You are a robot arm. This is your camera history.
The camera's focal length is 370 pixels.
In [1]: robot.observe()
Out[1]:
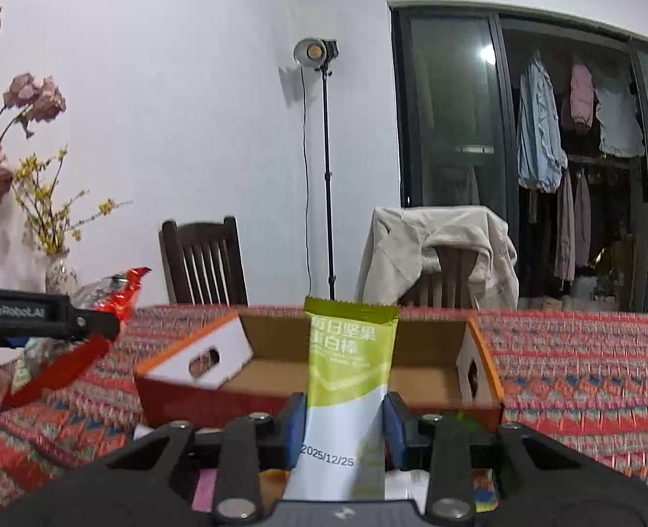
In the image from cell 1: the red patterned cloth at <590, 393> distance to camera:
1.1 ft
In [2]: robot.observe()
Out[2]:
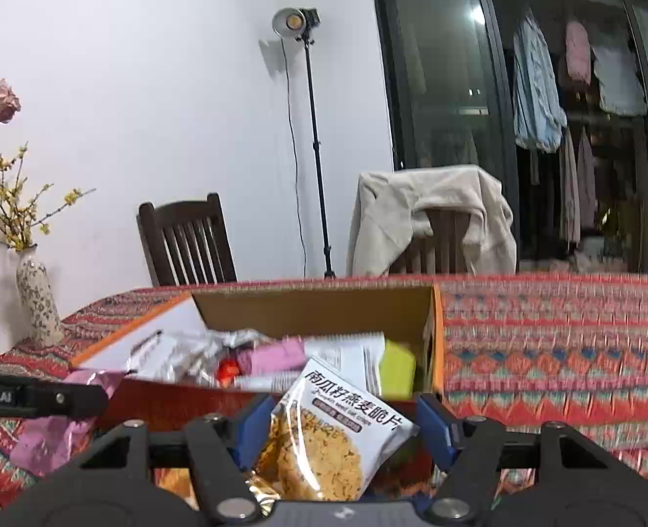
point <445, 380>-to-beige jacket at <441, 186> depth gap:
2.7 ft
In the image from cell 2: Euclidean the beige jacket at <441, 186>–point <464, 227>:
0.5 ft
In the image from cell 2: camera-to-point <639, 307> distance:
1.3 ft
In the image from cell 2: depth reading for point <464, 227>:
3.7 ft
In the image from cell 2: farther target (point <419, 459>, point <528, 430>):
Point <528, 430>
